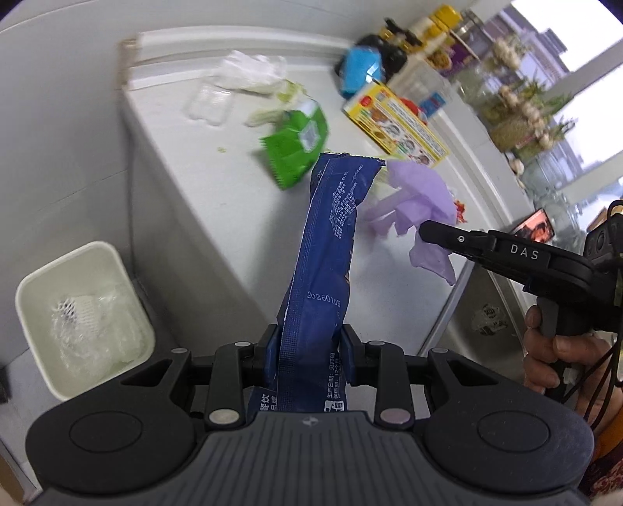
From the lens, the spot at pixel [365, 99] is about 0.377 m away.
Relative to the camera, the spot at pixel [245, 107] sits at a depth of 0.294 m.
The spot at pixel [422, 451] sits 0.047 m from the camera.
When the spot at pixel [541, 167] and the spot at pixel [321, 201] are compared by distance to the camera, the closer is the spot at pixel [321, 201].
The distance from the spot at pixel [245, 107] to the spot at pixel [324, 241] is 0.236 m.
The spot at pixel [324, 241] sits 0.154 m from the camera.
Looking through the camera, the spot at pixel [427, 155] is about 0.395 m away.
